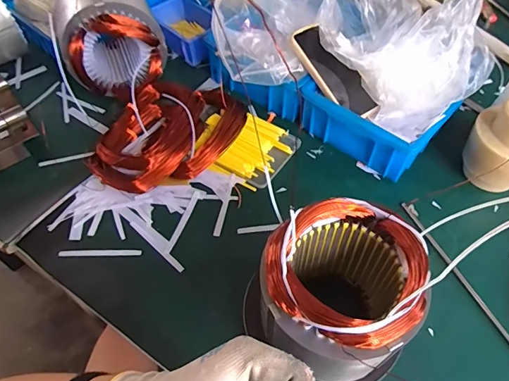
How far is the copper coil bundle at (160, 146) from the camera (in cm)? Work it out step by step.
Edges: (217, 88), (140, 193)
True size ≈ 20.3 cm
Size in pixels = √((217 - 140)² + (193 - 88)²) = 130 px
Focal length ≈ 390 px
Distance from the camera = focal length × true size / size in pixels = 390 × 20.3 / 130 = 60.9 cm
